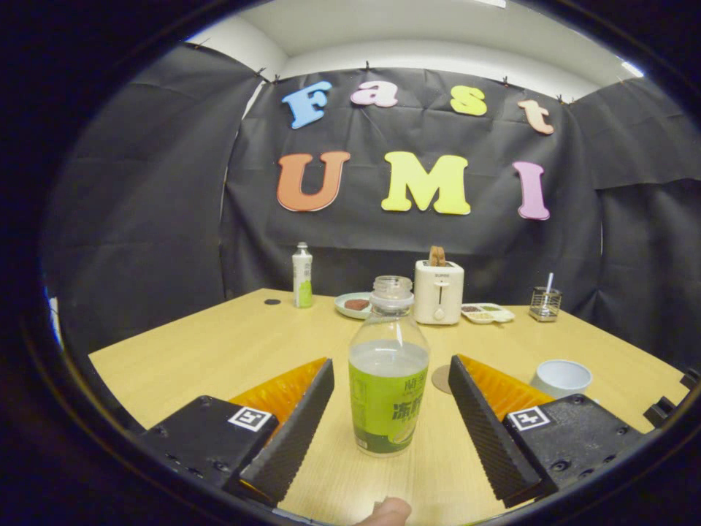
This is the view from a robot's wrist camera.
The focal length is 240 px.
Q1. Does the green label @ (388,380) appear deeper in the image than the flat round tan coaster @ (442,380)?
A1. No.

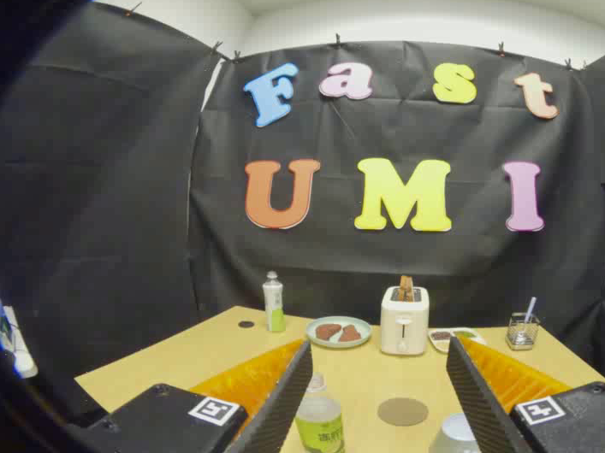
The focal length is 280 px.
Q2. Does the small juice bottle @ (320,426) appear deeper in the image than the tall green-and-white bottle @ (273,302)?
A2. No.

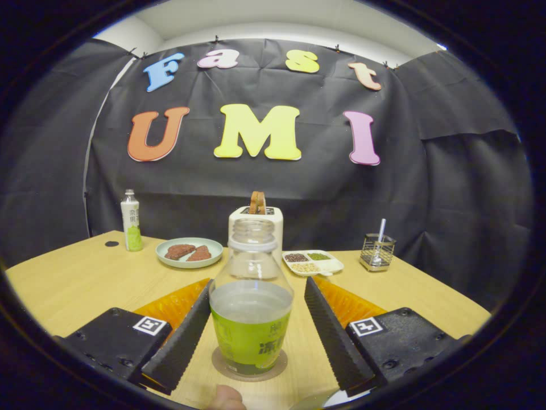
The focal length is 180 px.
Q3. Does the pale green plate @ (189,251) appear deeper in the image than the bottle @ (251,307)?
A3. Yes.

